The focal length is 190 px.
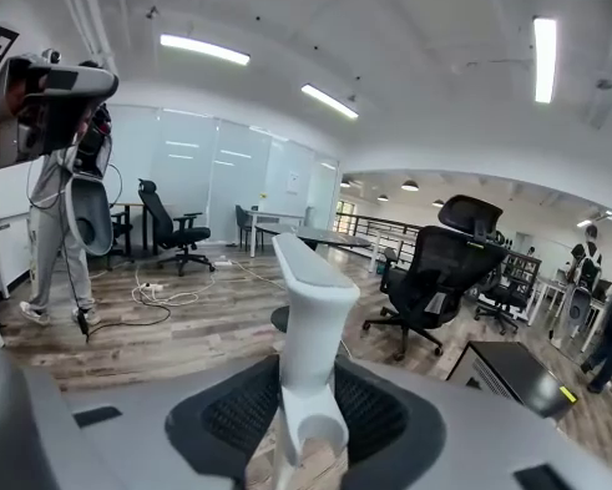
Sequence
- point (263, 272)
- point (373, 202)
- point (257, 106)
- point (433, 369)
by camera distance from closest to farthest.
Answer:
point (433, 369)
point (263, 272)
point (257, 106)
point (373, 202)

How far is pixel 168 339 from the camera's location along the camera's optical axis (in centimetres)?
90.1

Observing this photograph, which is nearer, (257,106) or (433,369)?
(433,369)

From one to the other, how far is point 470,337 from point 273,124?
4.613 metres

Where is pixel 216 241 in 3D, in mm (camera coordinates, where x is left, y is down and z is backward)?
(1734, -95, -3476)

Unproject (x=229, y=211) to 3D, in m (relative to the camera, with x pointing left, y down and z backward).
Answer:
(1.463, -0.666, -3.516)

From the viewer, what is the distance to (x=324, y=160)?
4.556 metres

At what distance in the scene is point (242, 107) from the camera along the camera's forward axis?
310.9 centimetres

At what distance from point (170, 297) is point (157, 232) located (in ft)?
2.630

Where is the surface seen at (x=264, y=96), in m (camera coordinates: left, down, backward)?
(0.819, -2.970, -3.273)

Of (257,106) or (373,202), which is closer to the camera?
(257,106)

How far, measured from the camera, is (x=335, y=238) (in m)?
1.071

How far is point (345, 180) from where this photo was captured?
227.04 inches

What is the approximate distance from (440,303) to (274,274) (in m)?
1.848

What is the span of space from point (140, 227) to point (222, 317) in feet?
8.554

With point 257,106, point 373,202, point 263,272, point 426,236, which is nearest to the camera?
point 426,236

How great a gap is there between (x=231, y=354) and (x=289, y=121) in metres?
4.313

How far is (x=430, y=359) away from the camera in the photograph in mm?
1050

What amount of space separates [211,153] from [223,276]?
2.345 meters

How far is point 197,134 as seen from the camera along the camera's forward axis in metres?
2.810

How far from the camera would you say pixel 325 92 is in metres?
2.681

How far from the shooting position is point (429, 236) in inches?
31.78

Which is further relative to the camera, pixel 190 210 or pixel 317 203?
pixel 317 203
